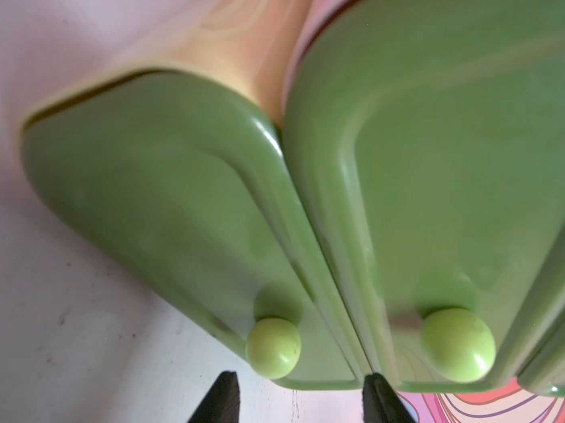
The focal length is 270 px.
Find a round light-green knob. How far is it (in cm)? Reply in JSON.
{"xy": [456, 337], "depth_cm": 9.1}
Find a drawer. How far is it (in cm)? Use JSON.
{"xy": [488, 127], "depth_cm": 4.9}
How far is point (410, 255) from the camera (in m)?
0.076
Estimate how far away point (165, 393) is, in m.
0.110
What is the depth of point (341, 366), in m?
0.148
